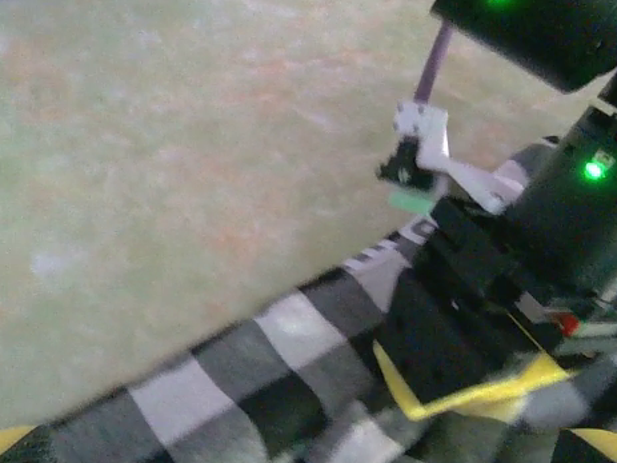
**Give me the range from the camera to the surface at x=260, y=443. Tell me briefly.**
The depth is 23.0 cm.

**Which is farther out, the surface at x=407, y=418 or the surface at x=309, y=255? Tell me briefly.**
The surface at x=309, y=255 is the more distant one.

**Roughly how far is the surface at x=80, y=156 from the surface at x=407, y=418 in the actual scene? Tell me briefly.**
28.3 cm

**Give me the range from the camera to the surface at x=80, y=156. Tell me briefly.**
Depth: 37.4 cm.

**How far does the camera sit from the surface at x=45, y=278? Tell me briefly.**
It's about 30.9 cm away.

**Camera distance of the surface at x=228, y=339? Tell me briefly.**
Somewhere near 27.5 cm.

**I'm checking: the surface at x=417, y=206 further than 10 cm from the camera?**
yes

